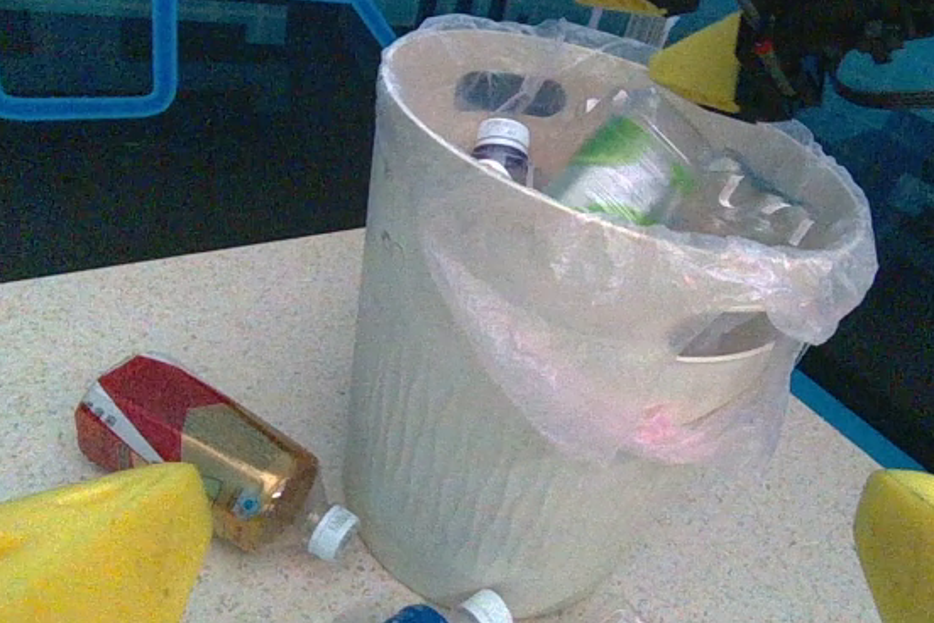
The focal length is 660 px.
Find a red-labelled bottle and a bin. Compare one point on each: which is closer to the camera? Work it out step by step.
Red-labelled bottle: pixel (192, 446), depth ≈ 38.6 cm
Bin: pixel (469, 413), depth ≈ 31.1 cm
Comparison: 31.1 < 38.6
Closer: bin
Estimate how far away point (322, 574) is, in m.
0.406
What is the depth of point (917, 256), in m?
0.646
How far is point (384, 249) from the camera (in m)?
0.318
